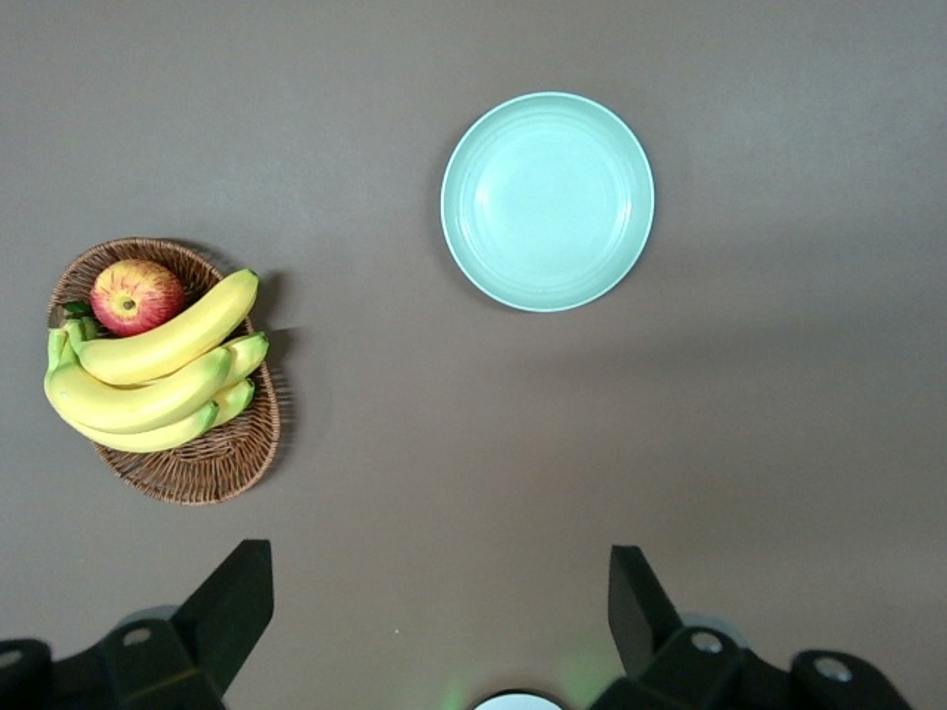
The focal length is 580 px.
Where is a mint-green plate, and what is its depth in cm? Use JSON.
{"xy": [548, 191], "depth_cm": 54.8}
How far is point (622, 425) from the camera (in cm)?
60.8
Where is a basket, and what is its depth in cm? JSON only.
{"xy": [215, 466], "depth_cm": 60.7}
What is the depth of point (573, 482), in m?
0.62
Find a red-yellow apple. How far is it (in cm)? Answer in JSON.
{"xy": [136, 295], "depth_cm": 50.9}
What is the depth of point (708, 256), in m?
0.57
